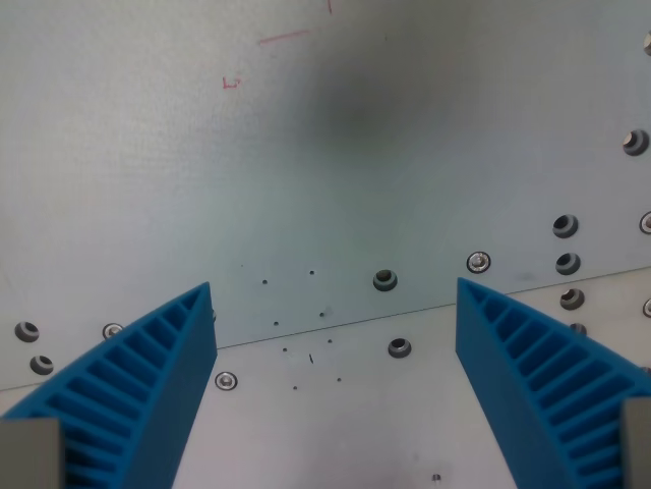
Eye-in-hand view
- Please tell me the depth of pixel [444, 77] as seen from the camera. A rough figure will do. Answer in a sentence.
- Pixel [444, 77] has a depth from the camera of 40 centimeters.
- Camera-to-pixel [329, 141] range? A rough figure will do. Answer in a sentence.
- Pixel [329, 141] appears at a camera distance of 42 centimeters.
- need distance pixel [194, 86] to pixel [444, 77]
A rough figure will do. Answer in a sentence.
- Pixel [444, 77] lies at a distance from pixel [194, 86] of about 16 centimeters.
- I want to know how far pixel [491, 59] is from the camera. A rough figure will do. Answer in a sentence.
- The distance between the lens and pixel [491, 59] is 40 centimeters.
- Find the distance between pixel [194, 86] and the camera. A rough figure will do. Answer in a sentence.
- The distance from the camera to pixel [194, 86] is 40 centimeters.
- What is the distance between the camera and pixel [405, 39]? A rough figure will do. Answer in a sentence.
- The distance between the lens and pixel [405, 39] is 39 centimeters.
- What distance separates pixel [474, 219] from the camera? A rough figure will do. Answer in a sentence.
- By my estimate, pixel [474, 219] is 44 centimeters from the camera.
